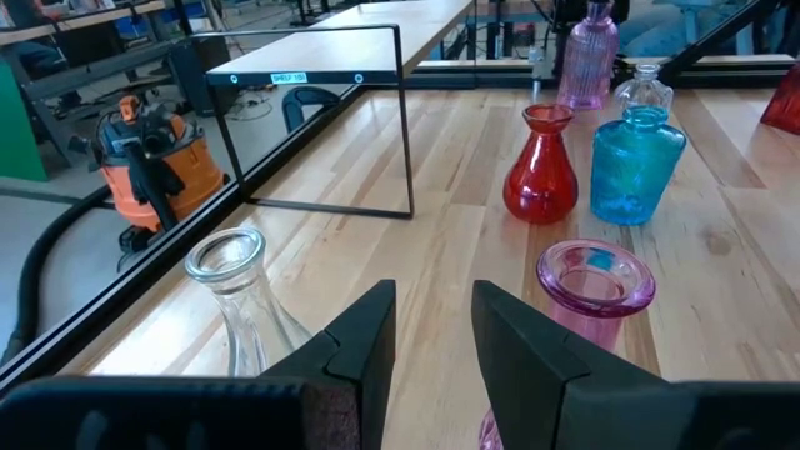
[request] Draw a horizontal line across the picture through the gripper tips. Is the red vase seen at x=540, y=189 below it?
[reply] nope
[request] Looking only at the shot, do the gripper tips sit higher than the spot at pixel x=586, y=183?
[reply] nope
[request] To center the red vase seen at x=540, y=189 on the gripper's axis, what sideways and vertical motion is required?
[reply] right by 0.114m / down by 0.036m
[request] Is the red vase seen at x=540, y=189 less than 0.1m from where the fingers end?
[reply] nope
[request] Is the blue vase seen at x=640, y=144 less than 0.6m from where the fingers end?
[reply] yep
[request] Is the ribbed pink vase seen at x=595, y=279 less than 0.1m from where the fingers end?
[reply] yep
